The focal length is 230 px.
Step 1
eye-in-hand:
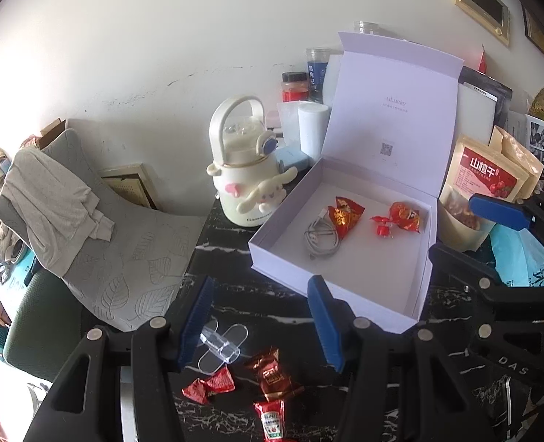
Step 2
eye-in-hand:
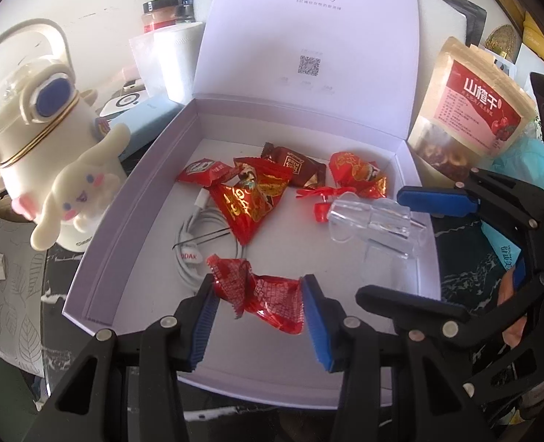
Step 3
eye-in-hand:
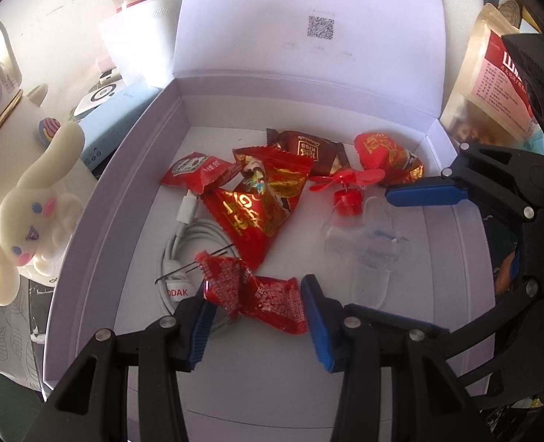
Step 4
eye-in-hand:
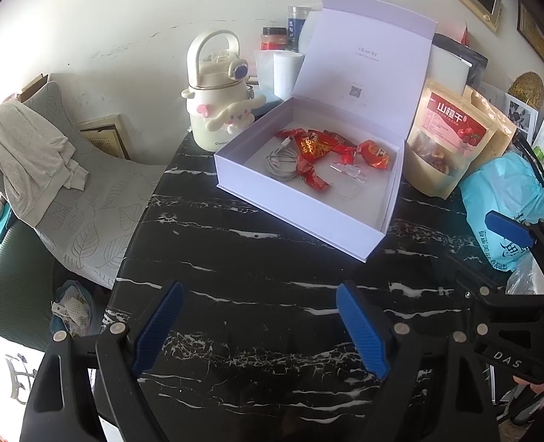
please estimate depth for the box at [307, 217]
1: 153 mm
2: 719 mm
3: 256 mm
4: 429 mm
3
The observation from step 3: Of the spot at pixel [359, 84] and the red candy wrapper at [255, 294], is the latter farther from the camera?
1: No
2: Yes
1
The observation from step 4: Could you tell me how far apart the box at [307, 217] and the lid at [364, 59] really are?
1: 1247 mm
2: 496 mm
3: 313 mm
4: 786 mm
3
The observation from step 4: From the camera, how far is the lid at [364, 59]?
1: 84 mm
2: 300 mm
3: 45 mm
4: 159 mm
2
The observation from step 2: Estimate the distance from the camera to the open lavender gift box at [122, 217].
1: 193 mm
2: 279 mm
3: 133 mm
3
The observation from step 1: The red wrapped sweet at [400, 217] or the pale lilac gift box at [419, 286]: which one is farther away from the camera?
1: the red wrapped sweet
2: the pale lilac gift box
1
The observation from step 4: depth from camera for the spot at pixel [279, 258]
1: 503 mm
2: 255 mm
2
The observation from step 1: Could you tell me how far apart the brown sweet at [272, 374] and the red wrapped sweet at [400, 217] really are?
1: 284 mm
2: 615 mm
1
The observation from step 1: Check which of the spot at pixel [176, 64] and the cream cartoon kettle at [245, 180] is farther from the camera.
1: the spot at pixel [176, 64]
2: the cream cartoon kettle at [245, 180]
1
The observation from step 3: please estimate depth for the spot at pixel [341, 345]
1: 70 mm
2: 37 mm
1
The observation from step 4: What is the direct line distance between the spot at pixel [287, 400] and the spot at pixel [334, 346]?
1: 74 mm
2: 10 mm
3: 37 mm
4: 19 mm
1
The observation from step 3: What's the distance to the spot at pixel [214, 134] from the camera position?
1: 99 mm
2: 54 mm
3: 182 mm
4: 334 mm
3
